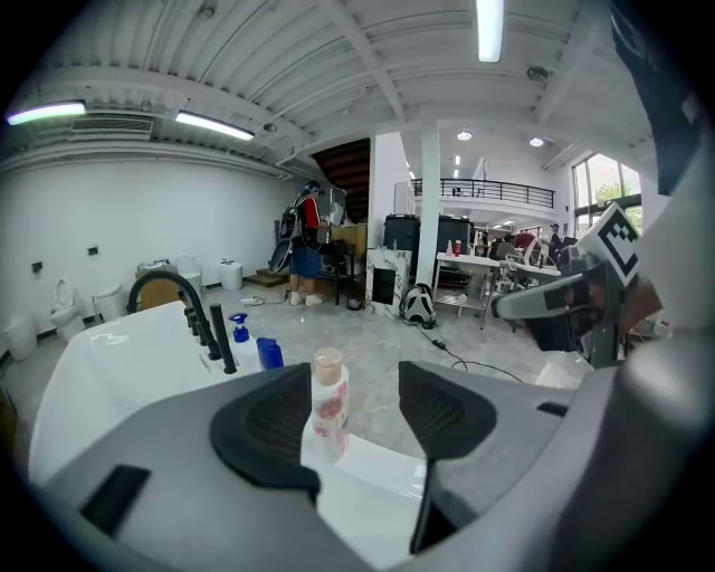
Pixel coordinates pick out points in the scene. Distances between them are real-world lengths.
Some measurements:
Measure the spot at 416,250 to the spot at 267,194, straight line. Reply in plain English. Answer: Roughly 3.64 m.
Measure the spot at 264,225 to the spot at 371,372, straight line. Reply in plain English. Answer: Roughly 3.99 m.
Measure the spot at 226,240 to the spot at 470,359, straight line. Reply in plain English. Answer: Roughly 4.30 m.
The spot at 470,359 further away than the spot at 416,250? Answer: No.
Tell me how far into the scene the spot at 329,336 sits, measured from the camera. Reply in plain English. Answer: Close to 1.56 m.
Range to the spot at 226,240? Reply in plain English. Answer: The camera is 2.88 m from the spot at 226,240.
